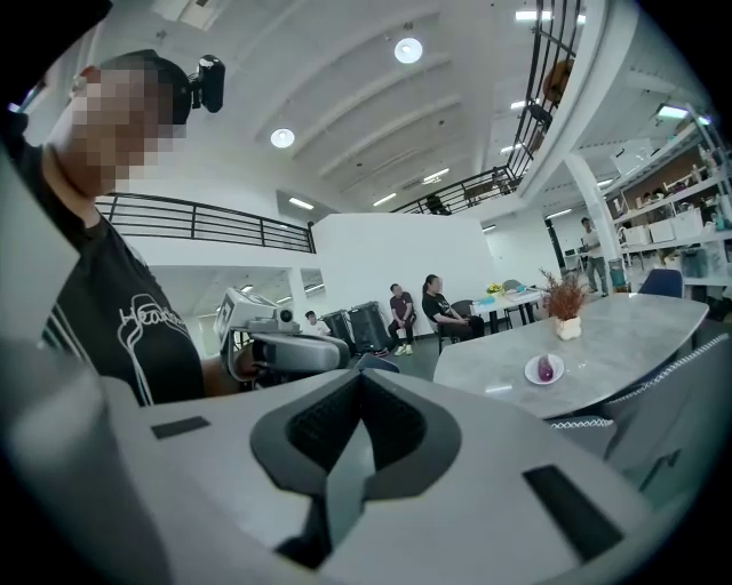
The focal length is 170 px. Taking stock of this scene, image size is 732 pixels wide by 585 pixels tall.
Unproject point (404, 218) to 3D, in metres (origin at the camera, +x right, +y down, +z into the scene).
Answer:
(0.852, -1.494, 3.524)

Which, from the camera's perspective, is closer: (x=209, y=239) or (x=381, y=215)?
(x=209, y=239)

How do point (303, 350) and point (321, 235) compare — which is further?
point (321, 235)

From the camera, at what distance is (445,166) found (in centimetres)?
590.9

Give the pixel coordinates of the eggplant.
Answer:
(544, 367)

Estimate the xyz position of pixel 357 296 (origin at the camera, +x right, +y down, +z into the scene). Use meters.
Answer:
(-0.171, 0.197, 4.050)

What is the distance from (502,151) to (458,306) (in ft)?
21.305

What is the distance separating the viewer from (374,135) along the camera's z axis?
4.457 m

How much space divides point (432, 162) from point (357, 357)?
7.394 meters

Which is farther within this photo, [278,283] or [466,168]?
[466,168]

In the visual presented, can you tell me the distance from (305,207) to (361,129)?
3512mm

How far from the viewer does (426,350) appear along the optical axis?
10.306ft

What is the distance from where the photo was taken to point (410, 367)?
265.8 cm

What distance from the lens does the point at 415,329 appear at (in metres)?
3.344

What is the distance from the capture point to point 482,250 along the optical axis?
278.6 cm

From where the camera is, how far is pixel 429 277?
7.144 feet

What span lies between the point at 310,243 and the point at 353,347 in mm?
3228

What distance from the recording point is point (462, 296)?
2917 mm
